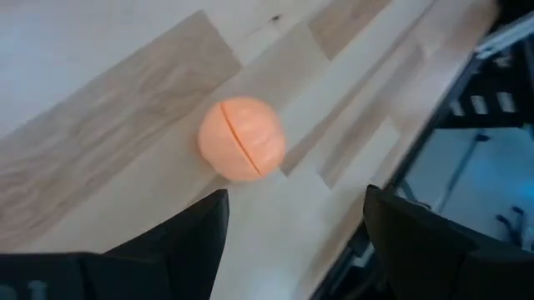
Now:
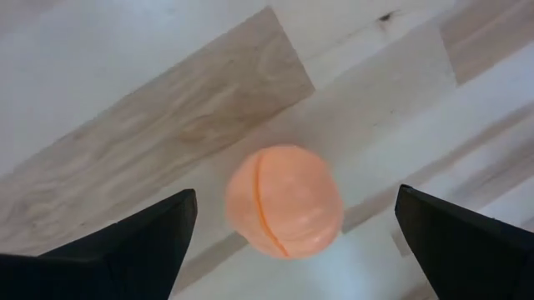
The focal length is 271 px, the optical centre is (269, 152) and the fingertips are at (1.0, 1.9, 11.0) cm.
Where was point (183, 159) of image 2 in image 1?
[153, 127]
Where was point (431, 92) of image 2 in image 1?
[314, 65]
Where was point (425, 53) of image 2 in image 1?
[305, 40]
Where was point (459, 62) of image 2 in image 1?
[324, 45]
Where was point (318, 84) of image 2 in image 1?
[244, 63]
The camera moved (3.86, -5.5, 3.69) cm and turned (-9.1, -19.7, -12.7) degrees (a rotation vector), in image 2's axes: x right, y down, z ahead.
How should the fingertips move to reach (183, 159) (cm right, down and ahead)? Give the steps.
Match in image 1: (153, 127)
Lens distortion: small
With the camera's turn undone = (153, 127) rotated by (9.1, 19.7, 12.7) degrees = (262, 72)
Parallax in y = 72 - 159 = -87 px
Pixels from centre = 72 - 152 = -80 px
Depth = (focal length * move down - pixels from centre * move ahead) / parallax = (271 * (-5.5) - (-80) * 3.69) / (-87) = (-1490.5 - (-295.2)) / (-87) = -1195.3 / (-87) = 13.7 cm
Right of the camera = (x - centre x) * depth / focal length = (183 - 269) * 13.7 / 271 = -4.3 cm
Down from the camera = (y - centre y) * depth / focal length = (159 - 152) * 13.7 / 271 = 0.4 cm
Offset = (right, down, depth) - fingertips = (-4.3, 0.4, 13.7) - (1.0, 1.9, 11.0) = (-5.3, -1.5, 2.7) cm
If I closed now, would that point be between the fingertips? no
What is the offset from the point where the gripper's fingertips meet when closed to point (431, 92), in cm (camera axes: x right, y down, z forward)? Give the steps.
Match in image 1: (314, 65)
Lens distortion: small
With the camera's turn undone = (314, 65) rotated by (9.1, 19.7, 12.7) degrees = (456, 24)
Parallax in y = 24 - 92 = -68 px
Pixels from centre = 24 - 152 = -128 px
Depth = (focal length * move down - pixels from centre * move ahead) / parallax = (271 * (-5.5) - (-128) * 3.69) / (-68) = (-1490.5 - (-472.32)) / (-68) = -1018.18 / (-68) = 15.0 cm
Right of the camera: about 9.1 cm
Down from the camera: about -3.4 cm
Offset = (right, down, depth) - fingertips = (9.1, -3.4, 15.0) - (1.0, 1.9, 11.0) = (8.1, -5.3, 4.0) cm
If I closed now, would that point be between the fingertips? no
